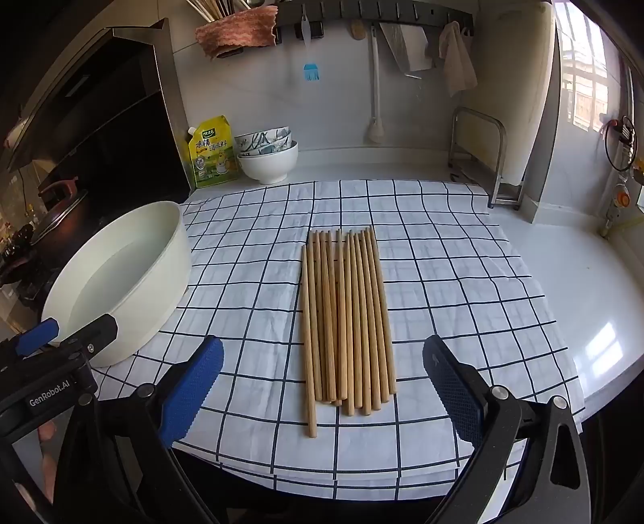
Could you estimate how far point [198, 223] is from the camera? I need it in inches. 16.4
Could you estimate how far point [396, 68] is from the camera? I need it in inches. 15.3
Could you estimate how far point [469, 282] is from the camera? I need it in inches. 10.2
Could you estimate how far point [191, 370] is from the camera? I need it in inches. 3.1
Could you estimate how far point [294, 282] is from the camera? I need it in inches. 11.3
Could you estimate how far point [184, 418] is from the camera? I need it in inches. 2.6
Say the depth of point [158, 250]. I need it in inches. 13.0
